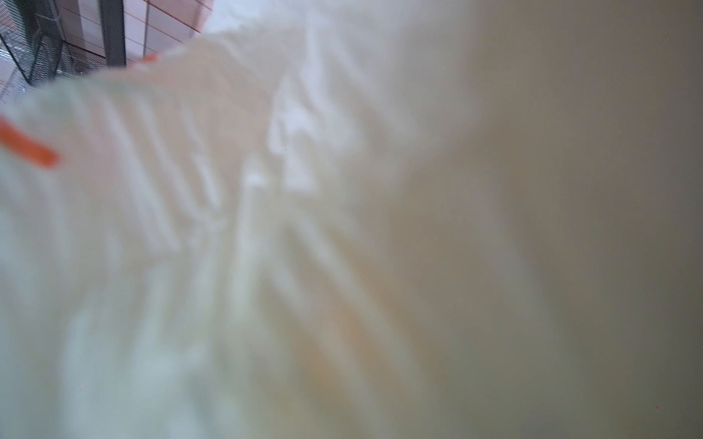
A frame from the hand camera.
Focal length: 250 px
Operator: Tell me how far into the scene point (209, 371) sits, measured from the camera. Give it in cm. Leave out the unit.
Robot: 7.7
Operator: Tell me how far into the scene point (478, 423) sits, measured from the camera. Give it in cm. Leave out the unit.
Robot: 7.8
Operator: Tell me how far into the scene point (485, 370) sits, measured from the camera. Give it in cm. Leave out the unit.
Robot: 9.5
